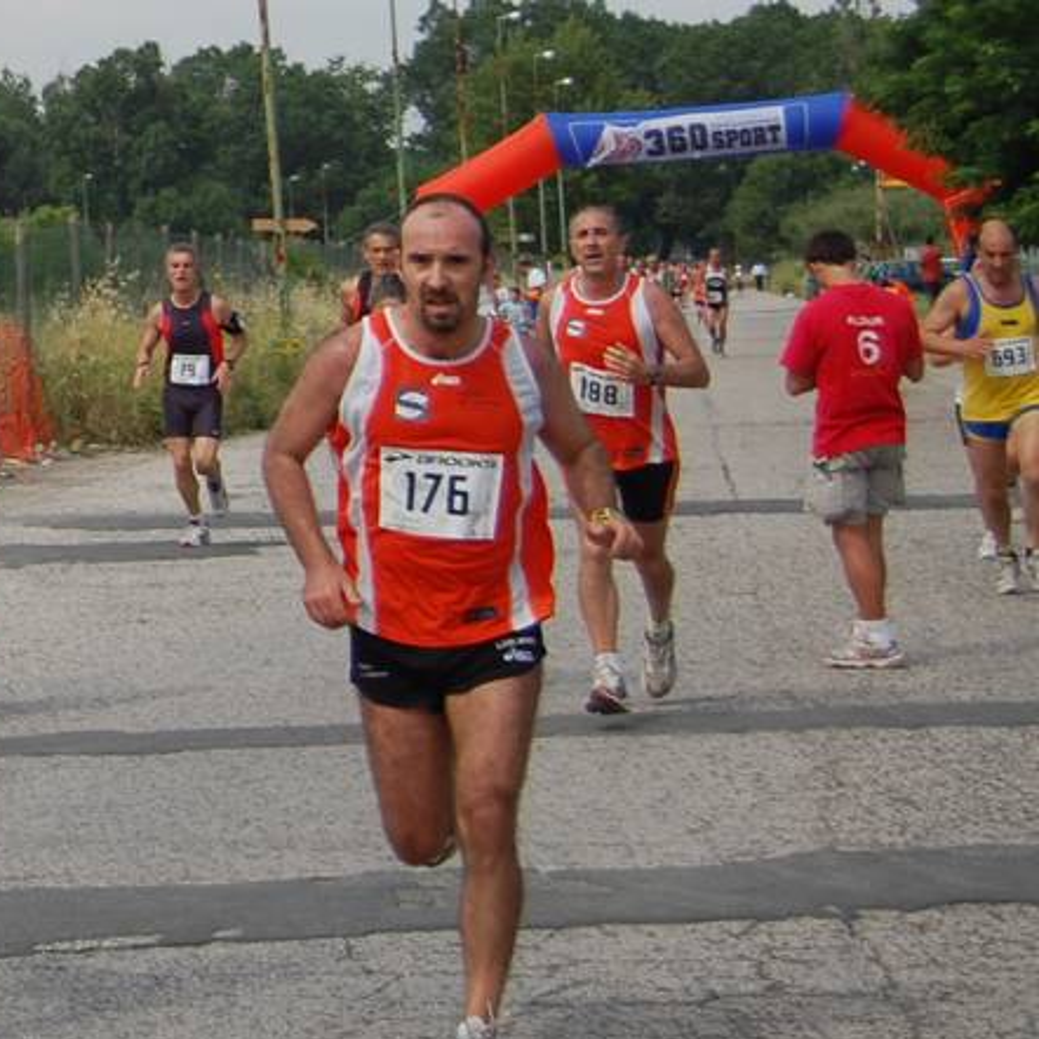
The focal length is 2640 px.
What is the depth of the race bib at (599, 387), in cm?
1004.7
